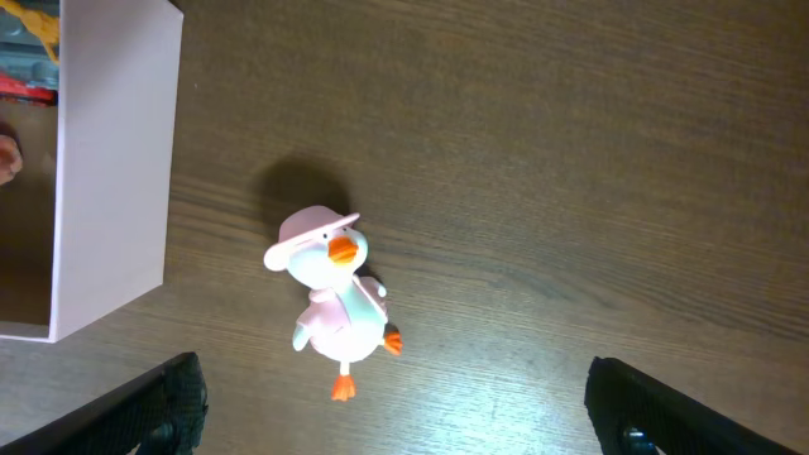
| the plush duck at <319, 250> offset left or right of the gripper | 5.0 centimetres to the left |
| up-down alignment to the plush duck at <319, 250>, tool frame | 4.4 centimetres down |
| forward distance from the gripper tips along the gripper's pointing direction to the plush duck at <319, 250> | 14.5 centimetres |
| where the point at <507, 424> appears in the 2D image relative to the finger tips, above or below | below |
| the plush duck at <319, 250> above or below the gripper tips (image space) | above |
